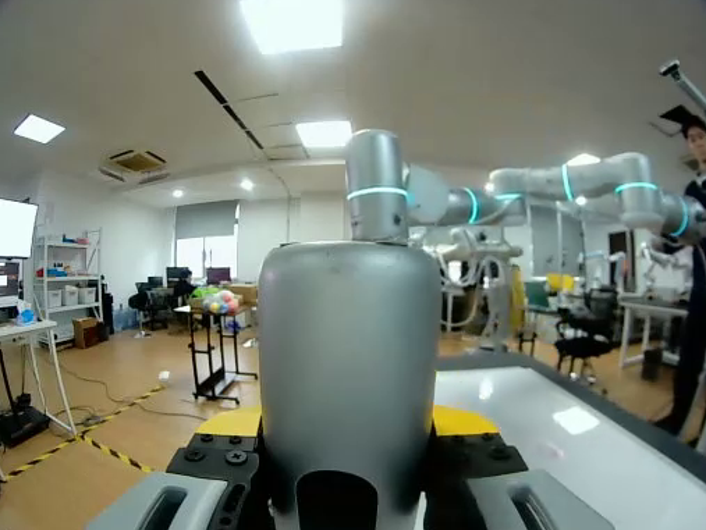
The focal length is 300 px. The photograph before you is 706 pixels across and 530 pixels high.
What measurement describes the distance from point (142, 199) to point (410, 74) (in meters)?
4.98

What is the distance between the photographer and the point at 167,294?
14.397 ft

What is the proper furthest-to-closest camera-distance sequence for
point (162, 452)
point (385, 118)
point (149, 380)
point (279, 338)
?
point (385, 118) > point (149, 380) > point (162, 452) > point (279, 338)

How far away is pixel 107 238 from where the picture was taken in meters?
3.71

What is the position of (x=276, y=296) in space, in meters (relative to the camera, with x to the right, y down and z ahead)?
(-0.019, 0.008, 0.072)

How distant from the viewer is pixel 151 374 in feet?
7.60

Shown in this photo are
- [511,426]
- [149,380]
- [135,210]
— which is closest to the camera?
[511,426]

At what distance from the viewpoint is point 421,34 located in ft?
5.10

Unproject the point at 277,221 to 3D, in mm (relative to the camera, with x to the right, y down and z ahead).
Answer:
(-1302, -758, 4983)

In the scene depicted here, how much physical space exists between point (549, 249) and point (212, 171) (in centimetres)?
574.3

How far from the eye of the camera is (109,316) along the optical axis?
3.59m

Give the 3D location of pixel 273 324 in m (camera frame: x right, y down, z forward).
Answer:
(-0.020, 0.015, 0.072)

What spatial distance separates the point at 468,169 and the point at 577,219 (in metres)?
2.29

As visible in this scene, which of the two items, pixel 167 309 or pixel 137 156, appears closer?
pixel 137 156

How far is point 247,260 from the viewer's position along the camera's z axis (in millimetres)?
4941

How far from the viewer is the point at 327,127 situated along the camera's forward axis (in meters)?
3.05

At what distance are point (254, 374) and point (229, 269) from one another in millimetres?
2752

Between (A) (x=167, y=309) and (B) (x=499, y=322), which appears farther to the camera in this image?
(A) (x=167, y=309)

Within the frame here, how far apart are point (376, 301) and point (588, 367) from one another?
10.047 feet

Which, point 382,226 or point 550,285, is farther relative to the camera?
point 550,285

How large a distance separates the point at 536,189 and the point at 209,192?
517.6 centimetres

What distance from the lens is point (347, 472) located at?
0.205ft

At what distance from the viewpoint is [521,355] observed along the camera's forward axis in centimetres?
75.8
